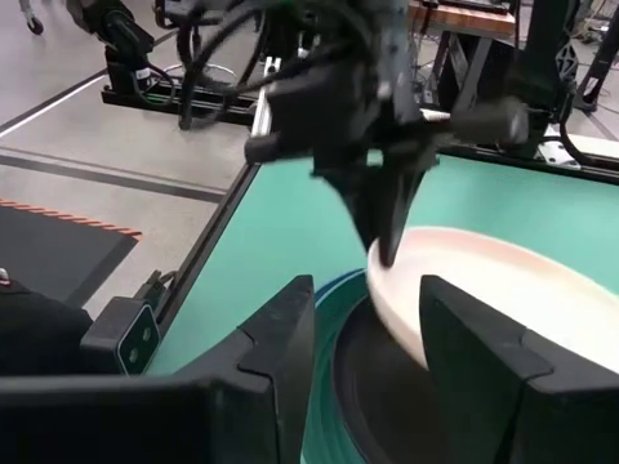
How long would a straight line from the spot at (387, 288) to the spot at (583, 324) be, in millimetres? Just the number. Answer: 138
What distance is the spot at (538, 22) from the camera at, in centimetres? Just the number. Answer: 49.1
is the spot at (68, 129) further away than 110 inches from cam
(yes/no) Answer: No.
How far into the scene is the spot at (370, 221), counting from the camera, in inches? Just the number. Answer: 10.8
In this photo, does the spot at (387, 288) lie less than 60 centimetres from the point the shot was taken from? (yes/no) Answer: Yes.
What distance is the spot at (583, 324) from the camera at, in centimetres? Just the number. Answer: 27.0
